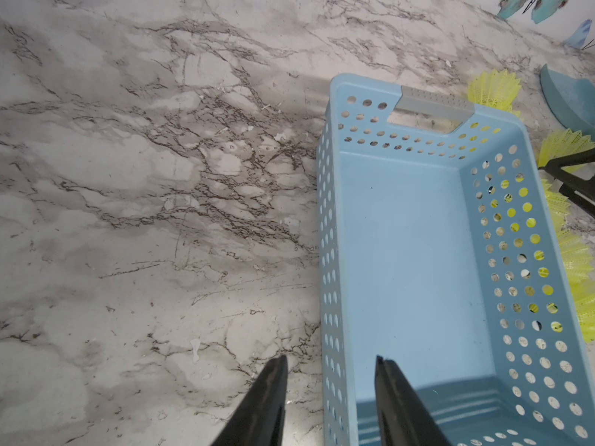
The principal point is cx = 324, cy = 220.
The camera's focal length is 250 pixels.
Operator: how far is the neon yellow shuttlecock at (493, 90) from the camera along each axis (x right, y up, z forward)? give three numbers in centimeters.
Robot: [21.1, 16.5, 32.2]
